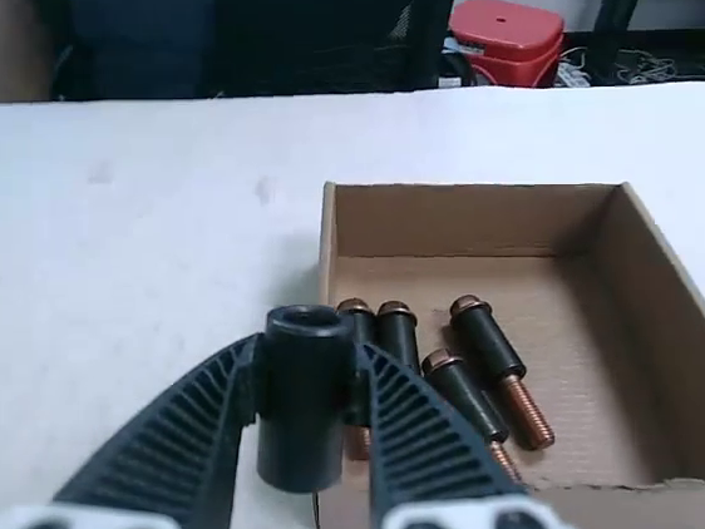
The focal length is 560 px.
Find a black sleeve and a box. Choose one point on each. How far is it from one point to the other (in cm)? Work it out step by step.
Black sleeve: at (304, 389), depth ≈ 12.2 cm
Box: at (664, 276), depth ≈ 24.5 cm
Offset in the image plane ≈ 15.2 cm
Depth offset = 24.5 - 12.2 = 12.3 cm
Distance = sqrt(offset in the image plane^2 + depth offset^2) = sqrt(15.2^2 + 12.3^2) = 19.6 cm
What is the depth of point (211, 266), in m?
0.315
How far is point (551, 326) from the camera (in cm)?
27.8
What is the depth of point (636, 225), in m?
0.265
